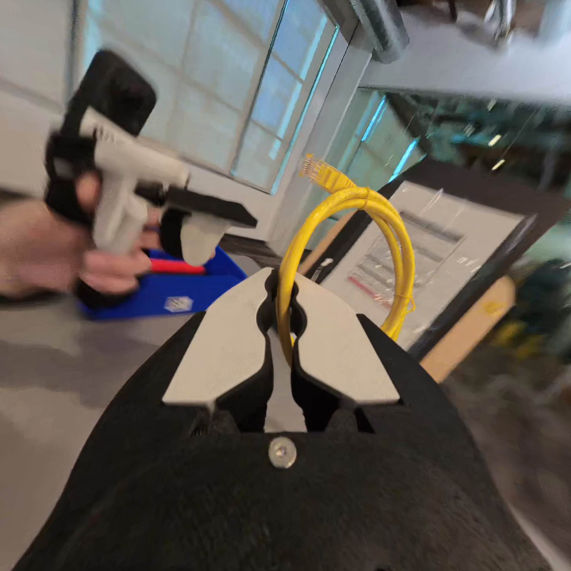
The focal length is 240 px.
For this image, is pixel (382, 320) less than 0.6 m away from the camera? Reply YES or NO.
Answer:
YES
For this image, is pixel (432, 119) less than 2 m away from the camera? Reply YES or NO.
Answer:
NO
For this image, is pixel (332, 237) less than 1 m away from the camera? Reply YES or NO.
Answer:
YES
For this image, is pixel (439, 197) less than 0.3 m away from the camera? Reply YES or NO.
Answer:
NO
